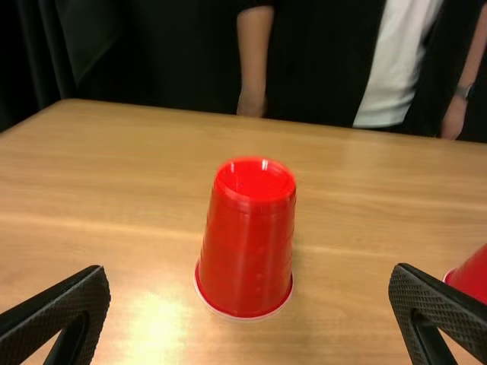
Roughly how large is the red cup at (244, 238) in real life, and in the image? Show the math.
Actual span ≈ 13.5 cm
Edge pixels: (242, 318), (248, 157)
Span in the image = √((248 − 242)² + (318 − 157)²) = 161 px
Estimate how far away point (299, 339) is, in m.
0.239
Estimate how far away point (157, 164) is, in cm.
43.7
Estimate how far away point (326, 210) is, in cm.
38.4
